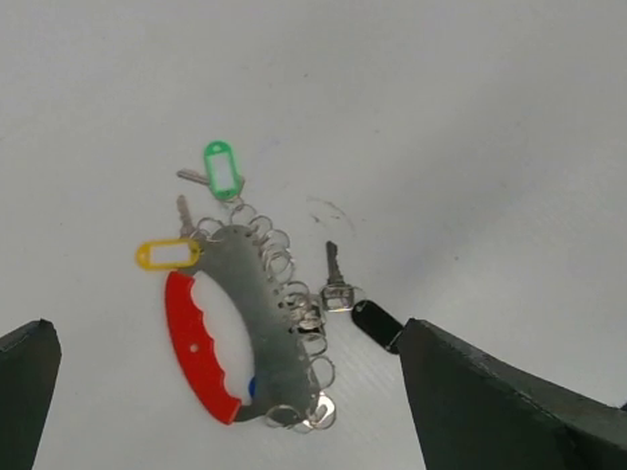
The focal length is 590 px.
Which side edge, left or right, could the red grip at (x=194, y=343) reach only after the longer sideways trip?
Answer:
right
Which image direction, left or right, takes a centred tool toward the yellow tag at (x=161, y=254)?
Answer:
left
